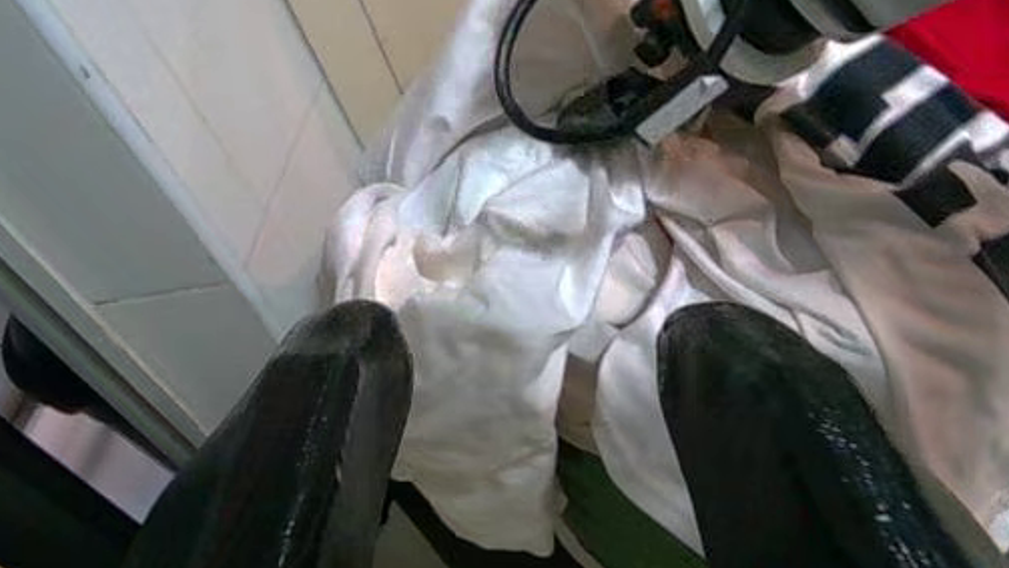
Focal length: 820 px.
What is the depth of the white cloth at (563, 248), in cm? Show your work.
True size ≈ 26.5 cm
Edges: (327, 251), (973, 243)
Apparent size = sqrt((973 - 327)^2 + (251 - 243)^2) = 646 px
Distance = focal length * true size / apparent size = 820 * 26.5 / 646 = 33.6 cm
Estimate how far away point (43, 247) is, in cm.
57.2
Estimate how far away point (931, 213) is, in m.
0.313
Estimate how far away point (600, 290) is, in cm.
36.3
